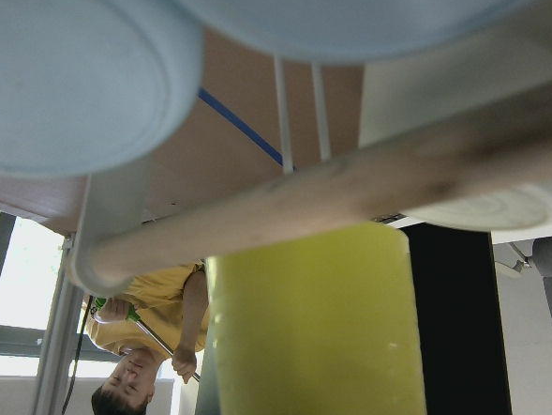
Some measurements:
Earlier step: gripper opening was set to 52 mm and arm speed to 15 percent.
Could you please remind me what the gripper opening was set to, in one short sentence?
The gripper opening was set to 52 mm.

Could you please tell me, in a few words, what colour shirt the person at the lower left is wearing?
Mustard yellow

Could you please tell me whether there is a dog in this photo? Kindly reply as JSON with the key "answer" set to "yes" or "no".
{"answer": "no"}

how far is the person seen at [158, 295] from the spot seen at [314, 337] in real life
(in cm)
around 156.7 cm

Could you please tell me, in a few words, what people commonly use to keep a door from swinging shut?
A doorstop

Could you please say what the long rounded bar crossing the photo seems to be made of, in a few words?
It looks like wood

how far is pixel [265, 359] from pixel [236, 63] in real life
(in cm)
around 22.7 cm

